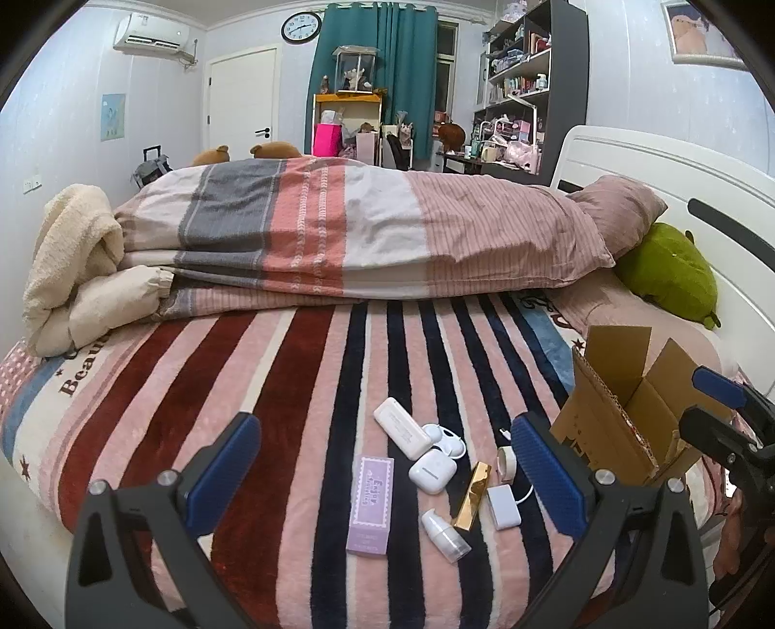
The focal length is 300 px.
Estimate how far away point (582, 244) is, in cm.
51.4
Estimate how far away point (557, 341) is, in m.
0.535
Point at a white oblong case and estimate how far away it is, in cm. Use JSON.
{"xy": [402, 427], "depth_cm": 33.6}
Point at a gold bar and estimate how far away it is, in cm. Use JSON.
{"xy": [472, 494], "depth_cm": 27.2}
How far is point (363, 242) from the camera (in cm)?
56.0
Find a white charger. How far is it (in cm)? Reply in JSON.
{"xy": [504, 506], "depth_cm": 25.9}
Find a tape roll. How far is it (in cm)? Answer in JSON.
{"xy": [506, 462], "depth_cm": 28.2}
